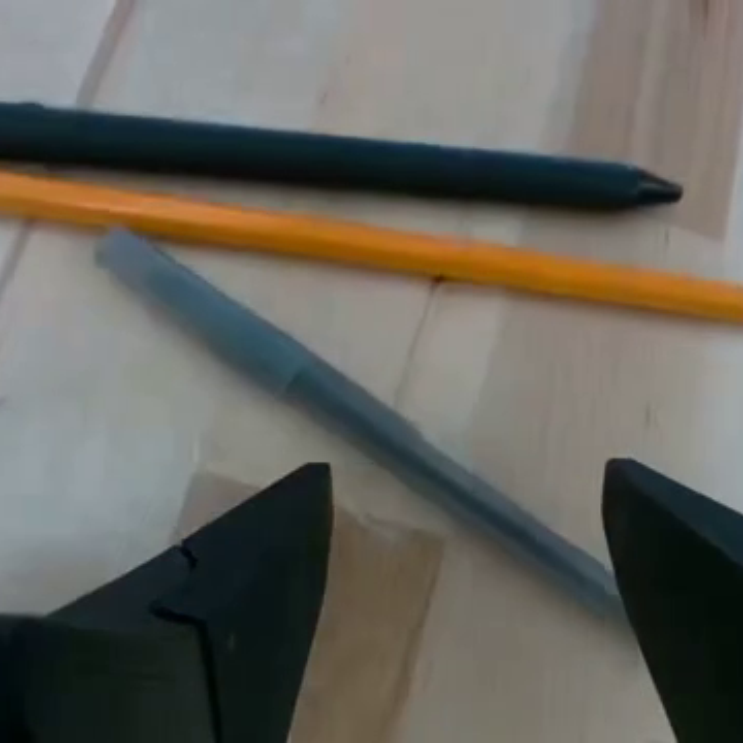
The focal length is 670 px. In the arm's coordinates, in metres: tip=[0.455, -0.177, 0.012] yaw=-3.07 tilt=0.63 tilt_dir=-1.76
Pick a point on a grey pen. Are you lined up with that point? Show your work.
Grey pen: at (356, 424)
Going straight down, the gripper lands at: (454, 501)
Error right in the picture ≈ -0.018 m
Error up in the picture ≈ 0.013 m
Picture right, in the arm's axes = (cos(yaw), sin(yaw)) = (cos(-3.07), sin(-3.07)) = (-0.997, -0.072)
Picture up, in the arm's axes = (-sin(yaw), cos(yaw)) = (0.072, -0.997)
Move = error right · picture right + error up · picture up = -0.018 · (-0.997, -0.072) + 0.013 · (0.072, -0.997) = (0.019, -0.012) m
New position = tip + move = (0.455, -0.177) + (0.019, -0.012) = (0.474, -0.189) m
Distance to move = √(0.019² + (-0.012)²) = 0.022 m
Lined up (within 0.02 m)? 0.022 ≥ 0.02, so no
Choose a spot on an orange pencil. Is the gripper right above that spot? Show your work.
Orange pencil: at (366, 248)
Going straight down, the gripper lands at: (454, 501)
Error right in the picture ≈ -0.018 m
Error up in the picture ≈ 0.046 m
Picture right, in the arm's axes = (cos(yaw), sin(yaw)) = (cos(-3.07), sin(-3.07)) = (-0.997, -0.072)
Picture up, in the arm's axes = (-sin(yaw), cos(yaw)) = (0.072, -0.997)
Move = error right · picture right + error up · picture up = -0.018 · (-0.997, -0.072) + 0.046 · (0.072, -0.997) = (0.021, -0.045) m
New position = tip + move = (0.455, -0.177) + (0.021, -0.045) = (0.476, -0.222) m
Distance to move = √(0.021² + (-0.045)²) = 0.050 m
Lined up (within 0.02 m)? 0.050 ≥ 0.02, so no
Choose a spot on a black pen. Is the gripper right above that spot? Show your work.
Black pen: at (294, 149)
Going straight down, the gripper lands at: (454, 501)
Error right in the picture ≈ -0.032 m
Error up in the picture ≈ 0.063 m
Picture right, in the arm's axes = (cos(yaw), sin(yaw)) = (cos(-3.07), sin(-3.07)) = (-0.997, -0.072)
Picture up, in the arm's axes = (-sin(yaw), cos(yaw)) = (0.072, -0.997)
Move = error right · picture right + error up · picture up = -0.032 · (-0.997, -0.072) + 0.063 · (0.072, -0.997) = (0.036, -0.061) m
New position = tip + move = (0.455, -0.177) + (0.036, -0.061) = (0.491, -0.238) m
Distance to move = √(0.036² + (-0.061)²) = 0.071 m
Lined up (within 0.02 m)? 0.071 ≥ 0.02, so no
